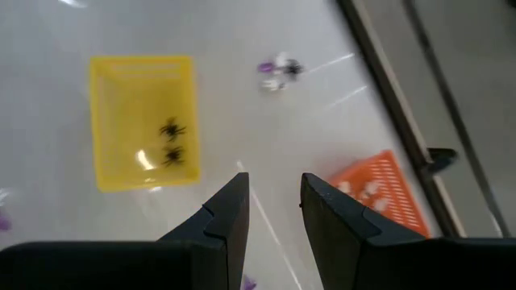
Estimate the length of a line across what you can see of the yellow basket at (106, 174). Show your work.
Physical size ~ 15.2 cm
Edge pixels: (141, 57), (146, 188)
Size in pixels = sqrt((146 - 141)**2 + (188 - 57)**2) = 131 px
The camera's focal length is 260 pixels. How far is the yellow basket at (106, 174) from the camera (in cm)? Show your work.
Distance = focal length * physical size / size in pixels = 260 * 15.2 / 131 = 30.2 cm
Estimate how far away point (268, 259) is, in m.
0.384
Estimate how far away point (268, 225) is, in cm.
38.5
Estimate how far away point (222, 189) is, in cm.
8.8
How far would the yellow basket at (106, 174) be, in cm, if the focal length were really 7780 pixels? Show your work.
Distance = focal length * physical size / size in pixels = 7780 * 15.2 / 131 = 902.7 cm
